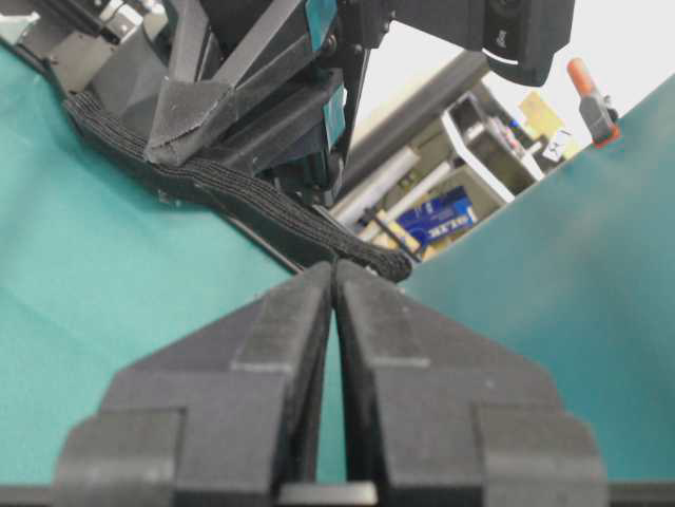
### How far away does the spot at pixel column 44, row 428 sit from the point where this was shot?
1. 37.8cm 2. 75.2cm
1. 37.8cm

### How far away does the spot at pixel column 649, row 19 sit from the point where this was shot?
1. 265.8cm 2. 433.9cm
1. 265.8cm

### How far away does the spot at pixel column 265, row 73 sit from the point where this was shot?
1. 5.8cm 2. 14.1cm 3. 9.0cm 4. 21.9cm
4. 21.9cm

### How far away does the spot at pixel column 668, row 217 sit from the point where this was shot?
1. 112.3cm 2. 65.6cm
2. 65.6cm

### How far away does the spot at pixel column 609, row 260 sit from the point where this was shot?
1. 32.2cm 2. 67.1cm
2. 67.1cm

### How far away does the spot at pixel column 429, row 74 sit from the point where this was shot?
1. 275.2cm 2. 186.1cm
1. 275.2cm

